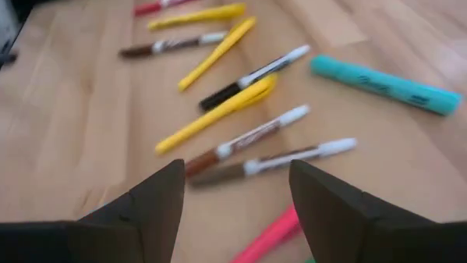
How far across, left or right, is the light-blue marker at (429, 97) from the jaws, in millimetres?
Maybe 166 millimetres to the right.
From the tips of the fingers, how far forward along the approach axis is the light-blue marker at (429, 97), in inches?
The light-blue marker at (429, 97): 4.1 inches.
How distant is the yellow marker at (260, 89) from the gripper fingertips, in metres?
That's about 0.148 metres.
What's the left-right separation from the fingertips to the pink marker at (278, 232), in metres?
Should be 0.032 metres to the right.
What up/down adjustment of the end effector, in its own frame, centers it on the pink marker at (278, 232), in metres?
It's 0.071 metres down in the gripper's frame.
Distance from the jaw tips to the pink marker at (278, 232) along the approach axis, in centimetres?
Close to 3.9 centimetres.
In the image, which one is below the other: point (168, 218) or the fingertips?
Point (168, 218) appears below the fingertips in the image.
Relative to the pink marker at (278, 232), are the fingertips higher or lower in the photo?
In the photo, the fingertips appear higher than the pink marker at (278, 232).
